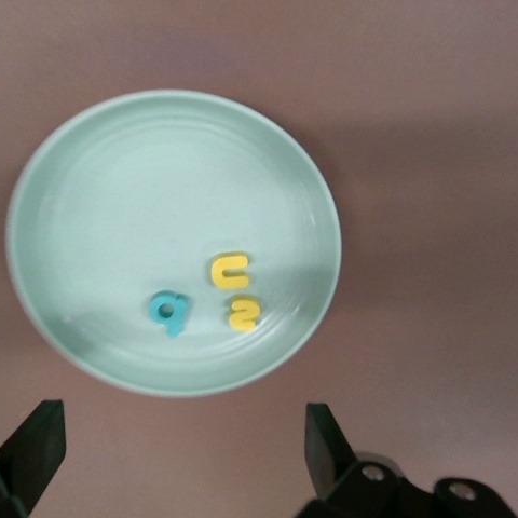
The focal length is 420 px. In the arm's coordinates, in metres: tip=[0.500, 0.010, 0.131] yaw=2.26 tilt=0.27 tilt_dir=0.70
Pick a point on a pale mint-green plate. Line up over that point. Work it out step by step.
Pale mint-green plate: at (157, 182)
Going straight down, the gripper lands at: (197, 279)
Gap right in the image ≈ -0.023 m
Gap up in the image ≈ 0.065 m
Image right, in the arm's axes = (cos(yaw), sin(yaw)) = (cos(2.26), sin(2.26)) = (-0.636, 0.772)
Image up, in the arm's axes = (-sin(yaw), cos(yaw)) = (-0.772, -0.636)
Move = gap right × image right + gap up × image up = -0.023 × (-0.636, 0.772) + 0.065 × (-0.772, -0.636) = (-0.036, -0.059) m
Goal = tip + move = (0.500, 0.010) + (-0.036, -0.059) = (0.464, -0.049) m
Distance to move = √((-0.036)² + (-0.059)²) = 0.069 m
Already lined up (within 0.02 m)? 0.069 ≥ 0.02, so no
